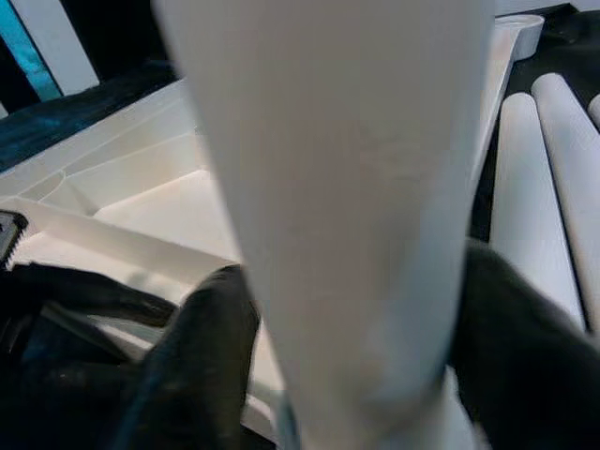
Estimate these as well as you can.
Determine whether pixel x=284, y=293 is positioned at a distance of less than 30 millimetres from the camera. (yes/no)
No.
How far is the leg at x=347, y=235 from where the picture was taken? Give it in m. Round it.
0.05 metres.
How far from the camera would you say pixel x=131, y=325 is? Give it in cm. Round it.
17 centimetres.
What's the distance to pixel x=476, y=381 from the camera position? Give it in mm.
63 millimetres.
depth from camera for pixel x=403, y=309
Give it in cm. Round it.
6 centimetres.
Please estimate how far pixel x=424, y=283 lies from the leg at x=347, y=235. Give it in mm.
17 millimetres.
